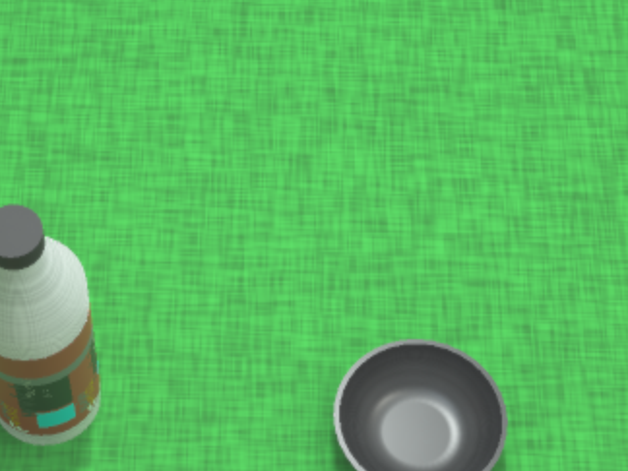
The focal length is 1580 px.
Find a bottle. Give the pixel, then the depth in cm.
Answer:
(31,330), 80.4 cm

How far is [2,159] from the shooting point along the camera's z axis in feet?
3.356

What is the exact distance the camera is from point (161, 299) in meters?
0.979

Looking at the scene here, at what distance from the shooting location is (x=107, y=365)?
0.954 meters

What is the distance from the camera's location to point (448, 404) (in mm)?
951

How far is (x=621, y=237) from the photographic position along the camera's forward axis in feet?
3.356

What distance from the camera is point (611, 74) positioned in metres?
1.087

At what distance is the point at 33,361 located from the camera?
827 mm

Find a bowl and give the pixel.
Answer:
[421,419]

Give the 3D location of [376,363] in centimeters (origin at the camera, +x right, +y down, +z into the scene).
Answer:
(3.8, 7.6, 94.4)

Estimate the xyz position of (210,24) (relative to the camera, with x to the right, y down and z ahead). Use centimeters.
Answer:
(-7.1, -14.3, 108.7)

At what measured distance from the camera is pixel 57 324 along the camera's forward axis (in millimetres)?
809
